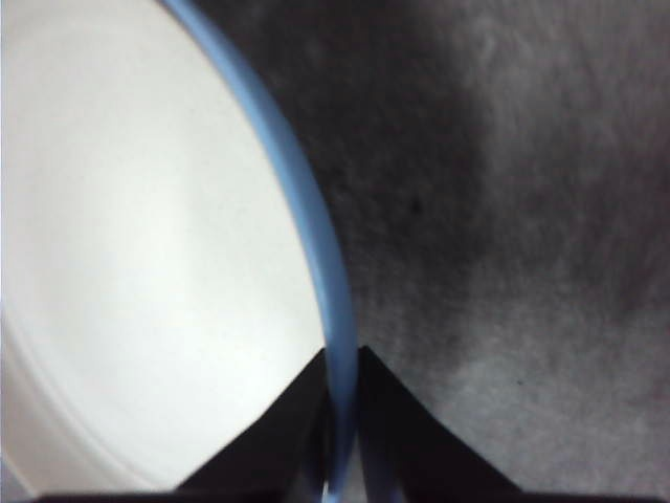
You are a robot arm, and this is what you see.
Input: Estimate how far from the lens pixel (x=293, y=480) is. Give it in mm.
Output: About 72 millimetres
Input: how about the white plate at pixel (x=135, y=262), is it farther than 300 millimetres from the camera
Answer yes or no.
Output: No
Input: Compare the depth of pixel (x=3, y=302) and pixel (x=322, y=159); which is closer to the camera?
Output: Pixel (x=322, y=159)
Input: Work out whether pixel (x=116, y=335) or pixel (x=588, y=314) is the more distant one.
Output: Pixel (x=116, y=335)
Input: Estimate the distance from the camera to pixel (x=66, y=68). Give it in mm.
Output: About 158 millimetres
Input: What's the range from the camera to pixel (x=403, y=217) in mm?
Output: About 140 millimetres
Input: Could you work out the distance between the white plate at pixel (x=135, y=262) and pixel (x=322, y=159) in mm?
Output: About 84 millimetres
